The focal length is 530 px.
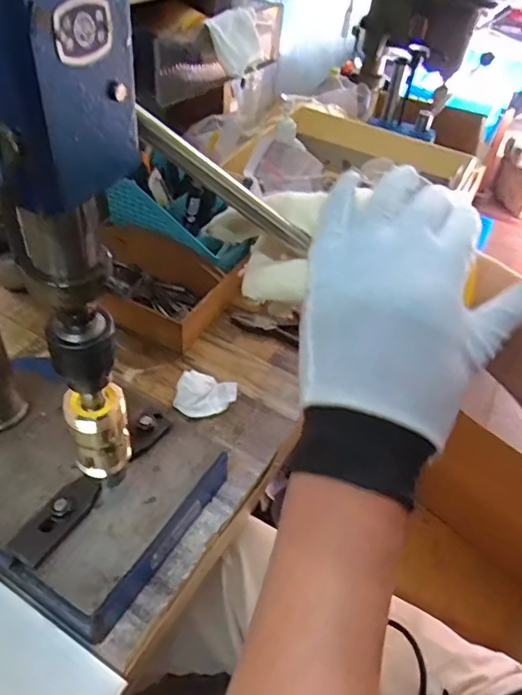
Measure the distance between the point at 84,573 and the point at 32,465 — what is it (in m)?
0.11

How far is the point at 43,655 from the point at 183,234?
0.44m

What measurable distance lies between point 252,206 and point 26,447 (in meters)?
0.29

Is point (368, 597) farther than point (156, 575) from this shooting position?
No

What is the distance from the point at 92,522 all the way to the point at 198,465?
0.311 feet

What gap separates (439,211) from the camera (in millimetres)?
300

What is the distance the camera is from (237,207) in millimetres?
313

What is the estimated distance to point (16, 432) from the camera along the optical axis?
18.25 inches

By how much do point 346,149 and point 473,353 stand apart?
0.71 m

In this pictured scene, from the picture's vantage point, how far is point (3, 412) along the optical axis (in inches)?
17.84

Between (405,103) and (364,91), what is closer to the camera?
(405,103)

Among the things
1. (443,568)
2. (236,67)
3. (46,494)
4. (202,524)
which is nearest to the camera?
(46,494)

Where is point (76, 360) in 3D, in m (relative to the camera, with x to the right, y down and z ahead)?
(-0.115, 0.008, 0.330)

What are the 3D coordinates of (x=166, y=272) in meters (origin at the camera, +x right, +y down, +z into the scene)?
(-0.119, -0.094, 0.663)

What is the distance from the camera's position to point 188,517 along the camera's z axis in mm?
448

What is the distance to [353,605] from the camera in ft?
0.74

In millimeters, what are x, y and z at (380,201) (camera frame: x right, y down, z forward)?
(68, -84, 303)

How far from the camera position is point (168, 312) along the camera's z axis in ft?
2.12

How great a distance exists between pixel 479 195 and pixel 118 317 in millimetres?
2215

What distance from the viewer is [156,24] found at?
2.580ft

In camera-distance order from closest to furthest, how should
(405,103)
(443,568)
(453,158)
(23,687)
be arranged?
(23,687) < (453,158) < (443,568) < (405,103)

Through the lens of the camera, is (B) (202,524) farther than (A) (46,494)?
Yes

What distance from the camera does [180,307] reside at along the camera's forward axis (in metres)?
0.65
